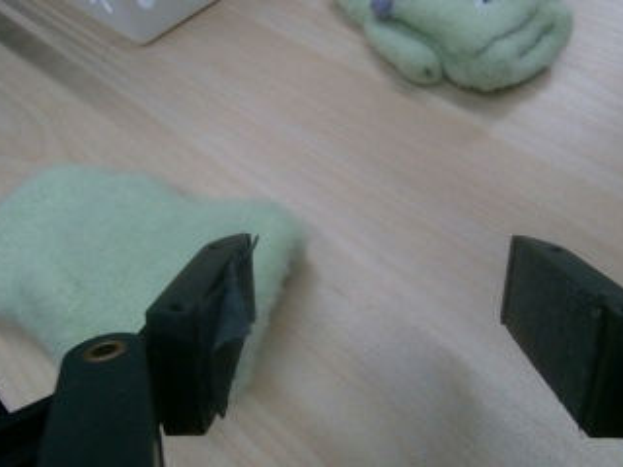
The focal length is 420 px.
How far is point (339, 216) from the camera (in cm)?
16.3
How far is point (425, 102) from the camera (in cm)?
19.1
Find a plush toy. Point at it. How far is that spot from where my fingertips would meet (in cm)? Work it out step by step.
Where the fingertips would meet: at (373, 258), depth ≈ 11.2 cm
Plush toy: at (485, 43), depth ≈ 17.3 cm
Ahead = object depth - fingertip depth = 17.3 - 11.2 = 6.1 cm
Right of the fingertips ≈ 5.1 cm
Down from the fingertips ≈ -8.4 cm
Straight-line distance = √(ahead² + right² + down²) = √(6.1² + 5.1² + (-8.4)²) = 11.6 cm
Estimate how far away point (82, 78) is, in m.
0.217
